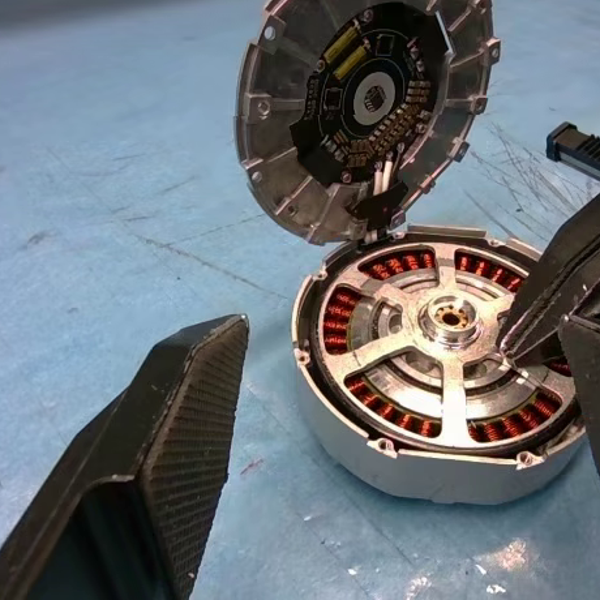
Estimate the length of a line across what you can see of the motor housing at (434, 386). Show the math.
Physical size ≈ 8.6 cm
Edge pixels: (395, 232), (464, 502)
Size in pixels = sqrt((464 - 395)^2 + (502 - 232)^2) = 279 px
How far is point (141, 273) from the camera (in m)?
0.20
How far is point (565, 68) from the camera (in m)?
0.39
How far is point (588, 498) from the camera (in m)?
0.15
